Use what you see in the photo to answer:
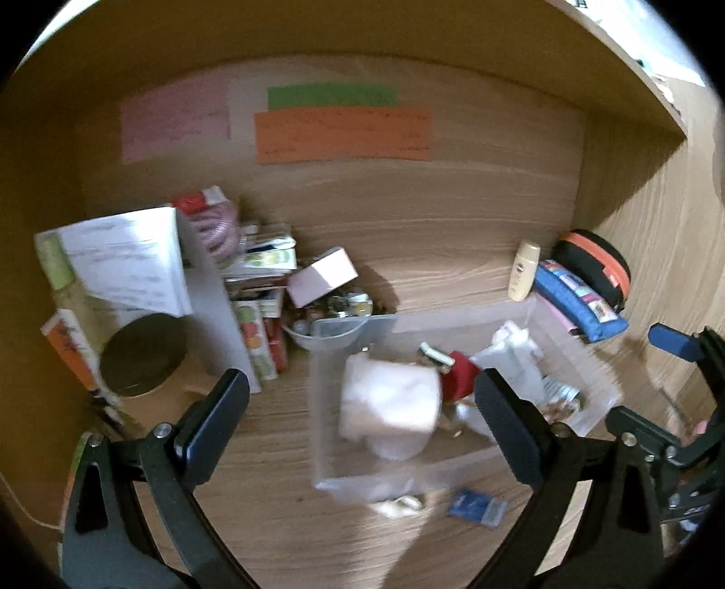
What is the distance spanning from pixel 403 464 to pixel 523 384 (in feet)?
0.406

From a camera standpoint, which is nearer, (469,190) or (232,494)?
(232,494)

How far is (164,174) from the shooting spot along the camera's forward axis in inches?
9.58

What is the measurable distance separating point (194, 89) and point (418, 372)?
363mm

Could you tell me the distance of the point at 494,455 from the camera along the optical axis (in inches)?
5.61

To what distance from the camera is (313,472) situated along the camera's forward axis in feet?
0.457

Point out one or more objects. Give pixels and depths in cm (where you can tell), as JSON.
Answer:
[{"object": "small blue packet", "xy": [476, 505], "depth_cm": 16.1}, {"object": "white roll", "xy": [390, 408], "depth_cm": 17.4}, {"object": "clear plastic bin", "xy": [345, 323]}, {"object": "black-and-orange case", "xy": [598, 267], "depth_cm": 30.8}, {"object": "white box", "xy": [322, 276], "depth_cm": 28.4}, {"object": "dark round lid", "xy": [143, 354], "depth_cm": 16.1}]

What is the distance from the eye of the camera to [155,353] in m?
0.163

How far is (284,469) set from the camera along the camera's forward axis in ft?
0.664

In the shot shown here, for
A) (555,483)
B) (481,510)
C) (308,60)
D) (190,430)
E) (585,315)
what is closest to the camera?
(555,483)

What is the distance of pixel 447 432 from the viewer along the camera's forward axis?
233 mm

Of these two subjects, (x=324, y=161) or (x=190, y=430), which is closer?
(x=190, y=430)

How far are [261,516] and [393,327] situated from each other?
0.718 ft

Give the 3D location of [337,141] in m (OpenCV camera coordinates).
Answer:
(-0.028, -0.172, 0.281)

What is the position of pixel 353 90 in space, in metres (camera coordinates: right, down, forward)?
(-0.010, -0.227, 0.252)

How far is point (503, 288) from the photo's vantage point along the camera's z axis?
1.471 ft

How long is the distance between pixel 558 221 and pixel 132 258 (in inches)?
22.84

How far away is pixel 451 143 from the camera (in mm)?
307
